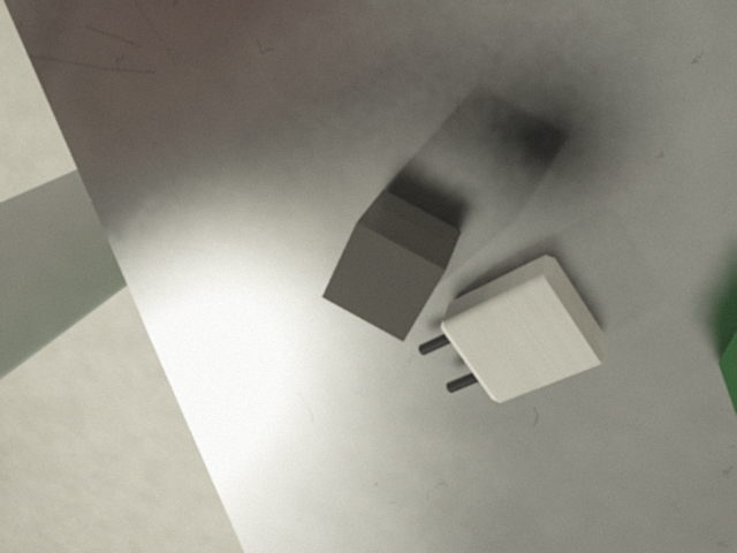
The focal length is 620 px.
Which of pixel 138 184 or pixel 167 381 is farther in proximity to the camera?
pixel 167 381

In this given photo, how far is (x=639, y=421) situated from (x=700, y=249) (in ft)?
0.234

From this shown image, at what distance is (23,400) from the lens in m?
1.349

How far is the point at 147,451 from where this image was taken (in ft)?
4.279

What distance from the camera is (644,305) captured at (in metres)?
0.210

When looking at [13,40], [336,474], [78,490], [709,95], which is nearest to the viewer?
[709,95]

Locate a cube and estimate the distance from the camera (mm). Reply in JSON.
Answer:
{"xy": [392, 264], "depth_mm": 195}

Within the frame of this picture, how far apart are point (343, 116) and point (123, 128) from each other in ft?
0.295

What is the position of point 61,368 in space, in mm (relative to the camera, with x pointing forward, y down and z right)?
(1264, 187, -626)

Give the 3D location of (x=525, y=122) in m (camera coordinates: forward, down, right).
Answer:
(0.195, -0.048, 0.049)

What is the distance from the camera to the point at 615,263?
0.207 metres

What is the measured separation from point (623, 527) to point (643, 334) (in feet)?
0.304

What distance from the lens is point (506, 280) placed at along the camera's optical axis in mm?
212

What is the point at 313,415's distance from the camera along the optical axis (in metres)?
0.277

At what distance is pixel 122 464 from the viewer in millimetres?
1351

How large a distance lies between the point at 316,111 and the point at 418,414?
0.425ft

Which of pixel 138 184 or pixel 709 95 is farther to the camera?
pixel 138 184

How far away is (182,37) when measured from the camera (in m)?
0.215

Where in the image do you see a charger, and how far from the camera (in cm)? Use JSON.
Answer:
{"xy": [521, 332], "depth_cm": 20.8}
